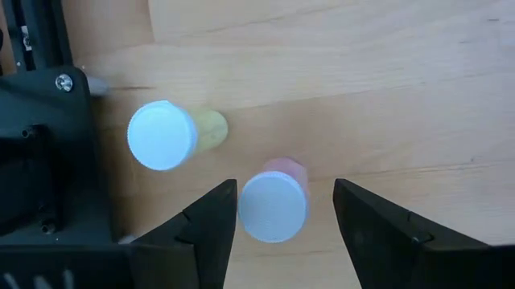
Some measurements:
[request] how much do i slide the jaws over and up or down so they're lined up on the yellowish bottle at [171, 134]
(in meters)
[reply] 0.045m left, 0.025m up
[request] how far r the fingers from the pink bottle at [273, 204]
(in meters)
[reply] approximately 0.012m
